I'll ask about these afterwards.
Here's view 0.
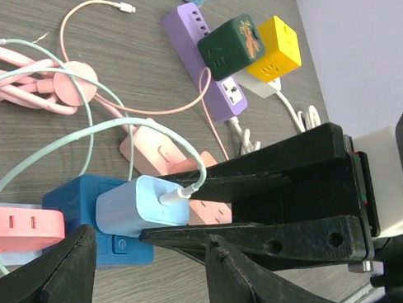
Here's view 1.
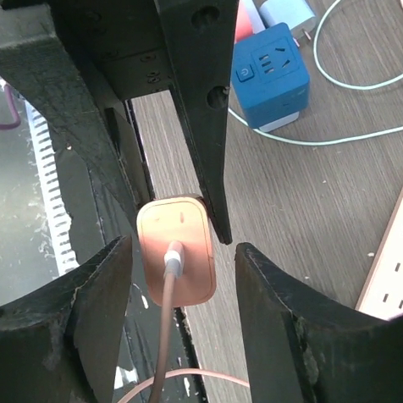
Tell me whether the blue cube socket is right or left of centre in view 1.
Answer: right
